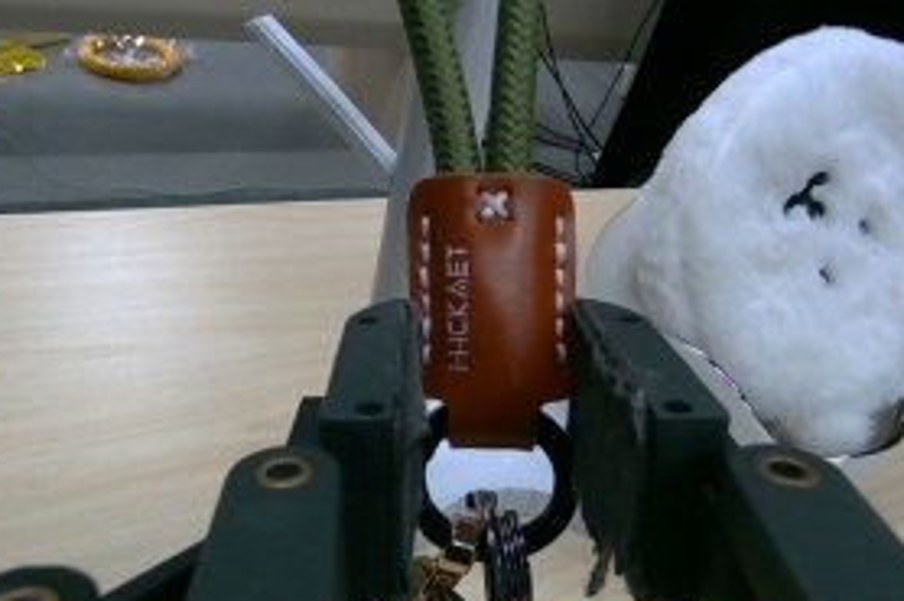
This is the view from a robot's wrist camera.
- Which of these is longer in real life, the tan leather tag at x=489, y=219 or the fluffy white plush?
[A] the fluffy white plush
[B] the tan leather tag
- A
- Keeping the tan leather tag where it is, which way must the fluffy white plush be moved to reach it, right or left?
[A] right
[B] left
- B
- does moving the fluffy white plush to the tan leather tag mean bringing it closer to the camera or farther from the camera?
[A] closer
[B] farther
- A
